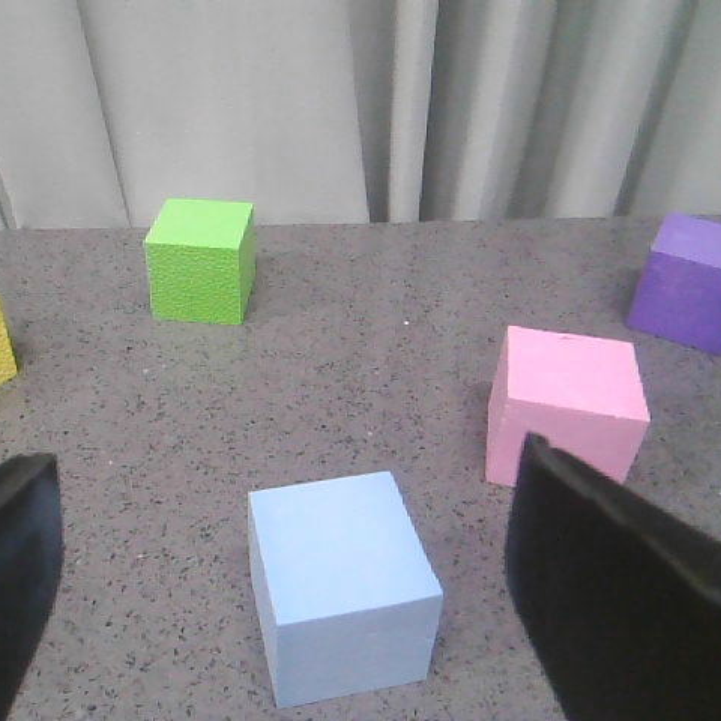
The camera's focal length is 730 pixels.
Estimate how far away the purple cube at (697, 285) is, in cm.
47.3
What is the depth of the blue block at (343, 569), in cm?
27.6
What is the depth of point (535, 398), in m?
0.34
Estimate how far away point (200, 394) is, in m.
0.44
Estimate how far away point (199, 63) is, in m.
0.54
